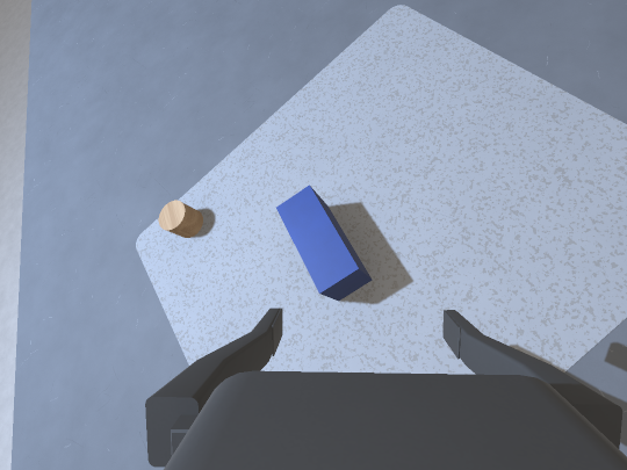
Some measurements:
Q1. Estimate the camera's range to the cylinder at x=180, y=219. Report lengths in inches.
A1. About 14.3in.

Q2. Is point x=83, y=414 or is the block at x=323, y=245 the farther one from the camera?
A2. Point x=83, y=414, by depth.

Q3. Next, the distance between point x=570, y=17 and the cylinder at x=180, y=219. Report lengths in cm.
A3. 44.1cm or so.

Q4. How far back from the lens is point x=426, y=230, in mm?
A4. I'd say 290mm.

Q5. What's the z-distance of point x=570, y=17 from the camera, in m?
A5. Around 0.296m.

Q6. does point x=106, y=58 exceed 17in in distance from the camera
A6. Yes

